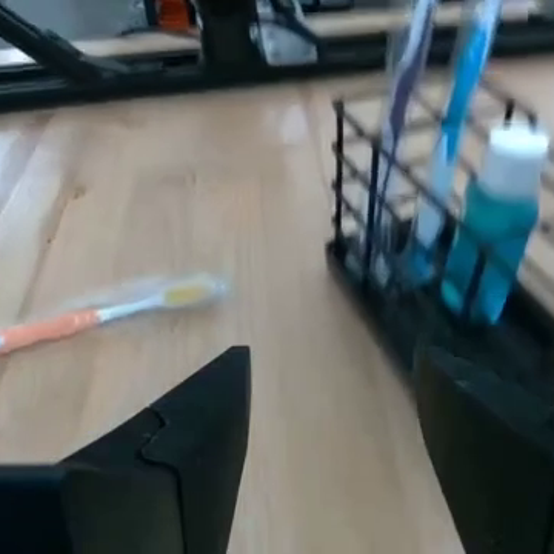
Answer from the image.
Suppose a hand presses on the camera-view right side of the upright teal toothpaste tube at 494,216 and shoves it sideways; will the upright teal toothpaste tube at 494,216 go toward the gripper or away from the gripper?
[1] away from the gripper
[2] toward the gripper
2

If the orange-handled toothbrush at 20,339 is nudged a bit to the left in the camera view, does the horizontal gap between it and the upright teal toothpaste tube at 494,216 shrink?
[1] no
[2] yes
1

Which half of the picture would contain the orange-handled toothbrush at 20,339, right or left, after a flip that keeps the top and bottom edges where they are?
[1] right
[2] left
1

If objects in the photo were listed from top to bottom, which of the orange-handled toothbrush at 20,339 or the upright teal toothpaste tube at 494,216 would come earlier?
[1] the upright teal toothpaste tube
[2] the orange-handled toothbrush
1

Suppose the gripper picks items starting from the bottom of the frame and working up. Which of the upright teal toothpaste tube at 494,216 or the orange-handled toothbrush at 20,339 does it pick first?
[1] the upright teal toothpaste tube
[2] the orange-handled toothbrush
2

